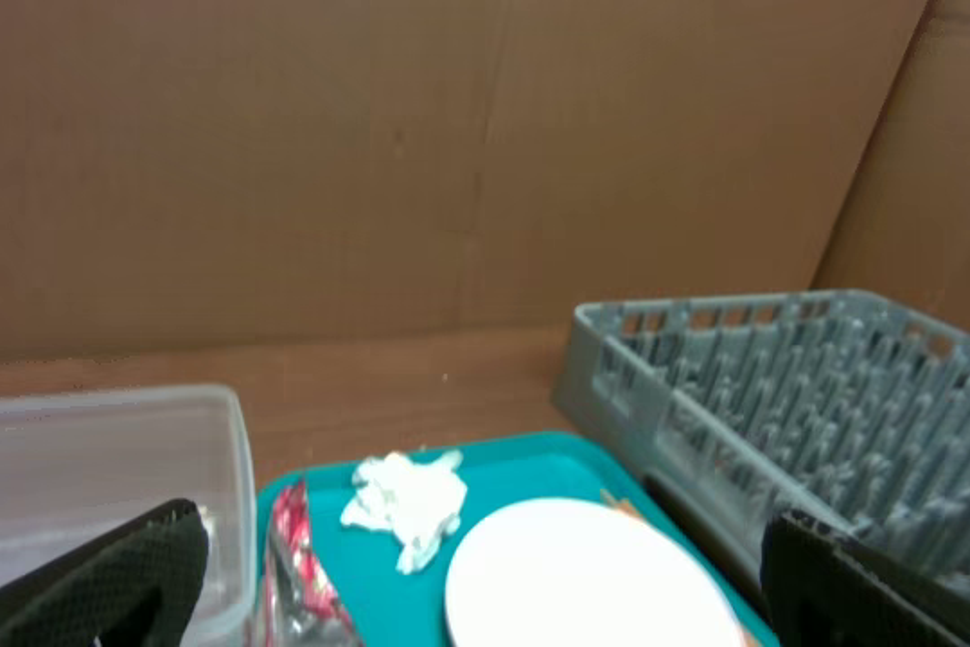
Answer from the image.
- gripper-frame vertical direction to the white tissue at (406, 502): down
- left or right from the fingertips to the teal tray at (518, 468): right
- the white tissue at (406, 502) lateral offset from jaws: 5.8 cm to the left
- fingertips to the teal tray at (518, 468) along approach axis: 33.4 cm
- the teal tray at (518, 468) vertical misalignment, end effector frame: 26.6 cm down
